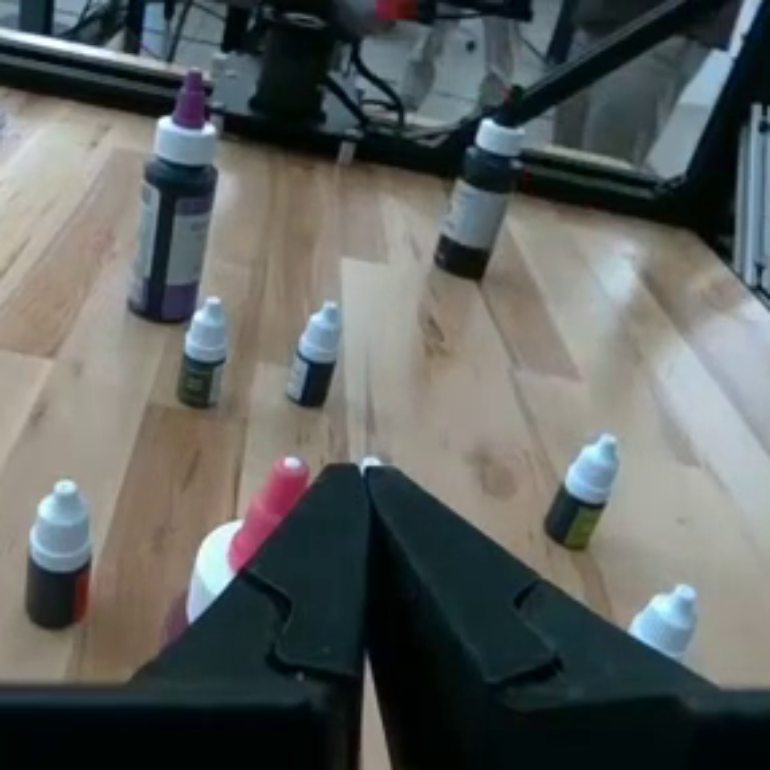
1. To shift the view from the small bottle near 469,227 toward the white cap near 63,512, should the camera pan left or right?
left
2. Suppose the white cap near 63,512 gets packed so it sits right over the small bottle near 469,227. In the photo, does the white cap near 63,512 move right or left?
right
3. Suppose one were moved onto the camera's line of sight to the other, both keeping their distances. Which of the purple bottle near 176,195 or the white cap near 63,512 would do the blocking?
the white cap
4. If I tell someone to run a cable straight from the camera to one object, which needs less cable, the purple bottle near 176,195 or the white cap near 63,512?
the white cap
